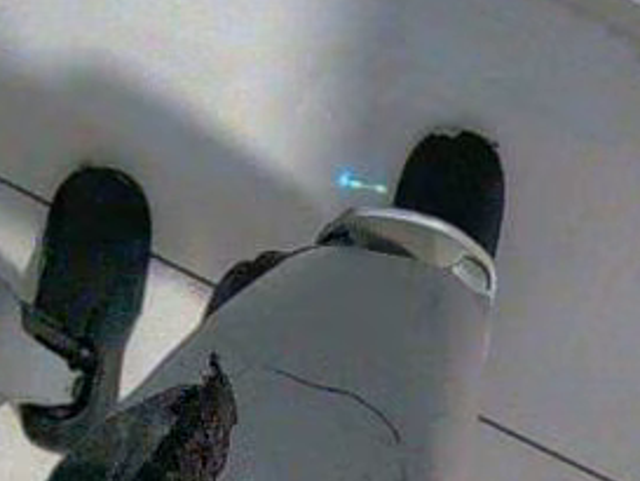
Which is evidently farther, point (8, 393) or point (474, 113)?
point (474, 113)

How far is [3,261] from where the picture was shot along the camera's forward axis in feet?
2.158

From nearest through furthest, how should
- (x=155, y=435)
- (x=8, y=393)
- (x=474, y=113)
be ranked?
(x=155, y=435)
(x=8, y=393)
(x=474, y=113)

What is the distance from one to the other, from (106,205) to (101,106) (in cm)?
6.4

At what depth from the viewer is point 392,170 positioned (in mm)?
619

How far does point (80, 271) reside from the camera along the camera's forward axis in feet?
2.086

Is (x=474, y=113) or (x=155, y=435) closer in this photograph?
(x=155, y=435)

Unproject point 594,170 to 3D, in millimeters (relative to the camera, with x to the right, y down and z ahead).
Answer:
(178, -45, 607)

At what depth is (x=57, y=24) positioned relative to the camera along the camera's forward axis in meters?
0.643

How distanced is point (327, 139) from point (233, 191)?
0.070 metres

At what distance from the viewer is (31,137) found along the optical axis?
650mm

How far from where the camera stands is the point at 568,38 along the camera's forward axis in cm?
60.1

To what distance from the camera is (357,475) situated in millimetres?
143

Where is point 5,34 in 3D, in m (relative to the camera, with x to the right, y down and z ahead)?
(-0.202, -0.133, 0.648)

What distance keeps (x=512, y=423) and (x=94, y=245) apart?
0.984 feet

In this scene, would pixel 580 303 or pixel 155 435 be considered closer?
pixel 155 435

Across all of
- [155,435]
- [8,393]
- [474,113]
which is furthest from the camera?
[474,113]

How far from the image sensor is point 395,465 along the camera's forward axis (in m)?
0.149

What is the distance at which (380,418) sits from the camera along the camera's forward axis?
16.2 centimetres

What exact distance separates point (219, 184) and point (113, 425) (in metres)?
0.541

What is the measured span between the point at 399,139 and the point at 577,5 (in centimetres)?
13.8

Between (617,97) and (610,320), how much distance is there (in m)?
0.145

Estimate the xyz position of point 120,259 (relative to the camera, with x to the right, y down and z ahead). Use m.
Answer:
(-0.129, 0.013, 0.636)
